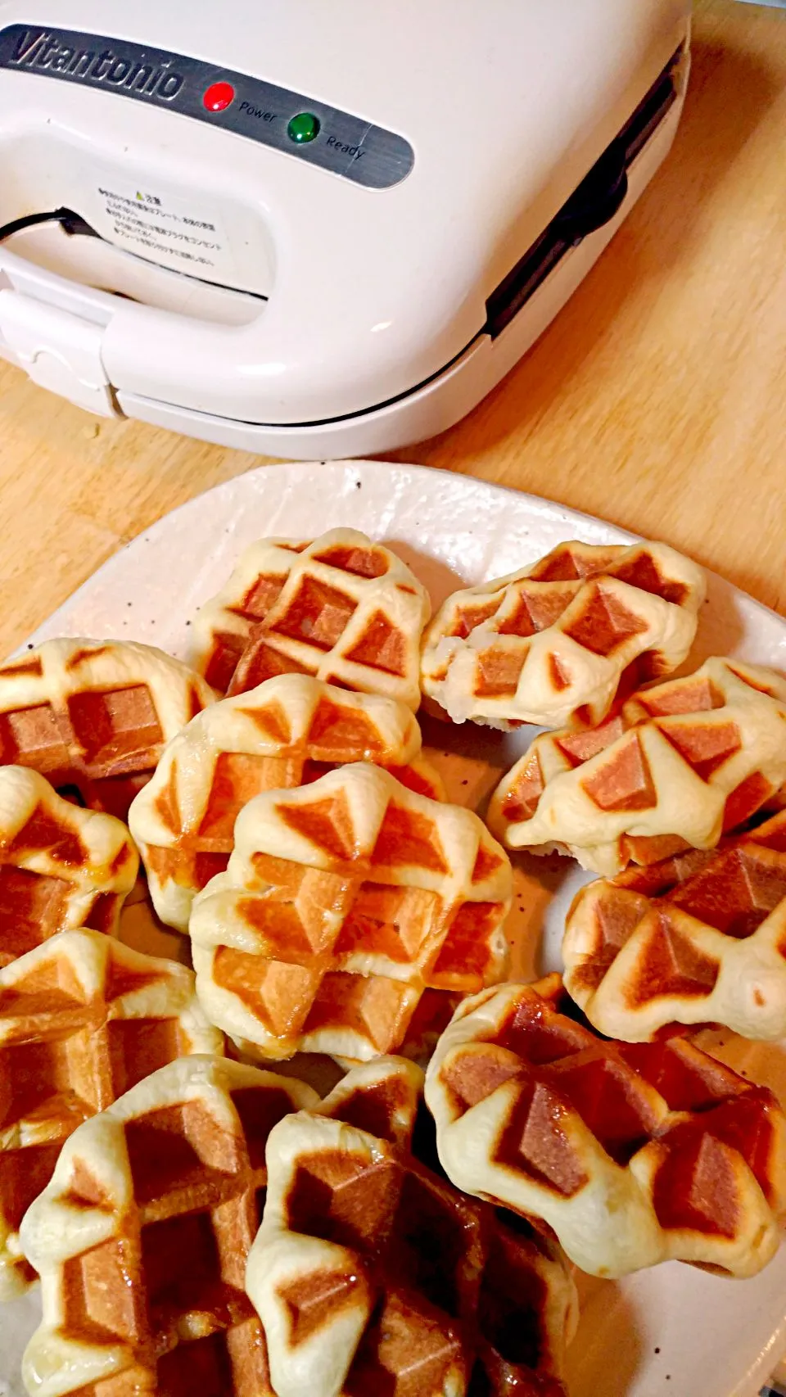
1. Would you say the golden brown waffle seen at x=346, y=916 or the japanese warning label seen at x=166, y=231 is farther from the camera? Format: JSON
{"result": "japanese warning label"}
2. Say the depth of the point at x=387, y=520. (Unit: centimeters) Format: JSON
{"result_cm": 47.0}
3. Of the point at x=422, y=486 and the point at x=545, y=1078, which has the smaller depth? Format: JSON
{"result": "point at x=545, y=1078"}
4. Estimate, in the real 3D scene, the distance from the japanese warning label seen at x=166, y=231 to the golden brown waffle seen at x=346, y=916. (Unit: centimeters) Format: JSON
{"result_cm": 22.9}
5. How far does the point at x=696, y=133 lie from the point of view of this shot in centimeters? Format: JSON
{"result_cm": 52.8}
